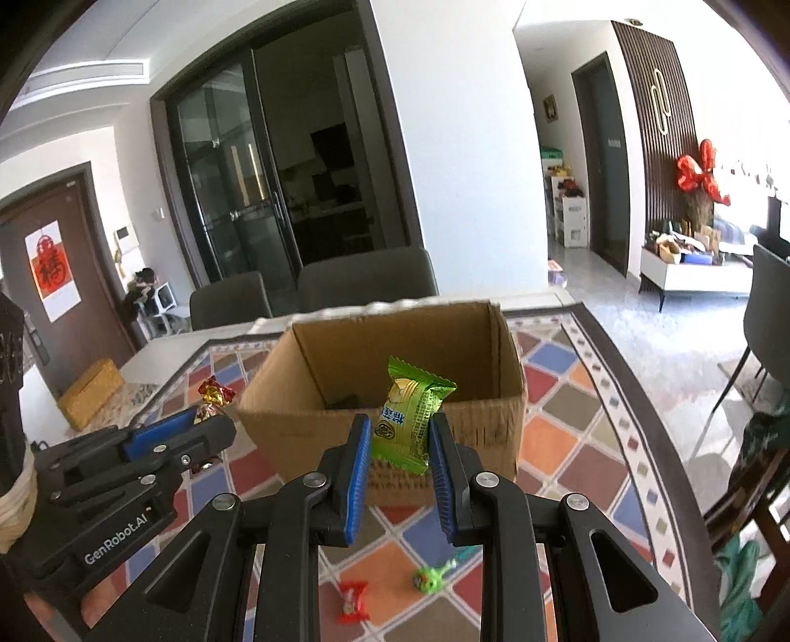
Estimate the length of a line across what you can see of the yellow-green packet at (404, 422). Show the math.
Real span ≈ 4.0 cm
Edges: (390, 463), (423, 371)
Apparent span = sqrt((423 - 390)^2 + (463 - 371)^2) = 98 px
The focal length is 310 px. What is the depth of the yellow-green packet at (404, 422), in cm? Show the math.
Depth = focal length * real span / apparent span = 310 * 4.0 / 98 = 12.7 cm
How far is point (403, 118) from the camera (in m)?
1.068
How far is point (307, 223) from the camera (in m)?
3.245
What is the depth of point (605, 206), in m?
2.519
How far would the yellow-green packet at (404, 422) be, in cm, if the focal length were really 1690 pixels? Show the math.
Depth = focal length * real span / apparent span = 1690 * 4.0 / 98 = 69.0 cm
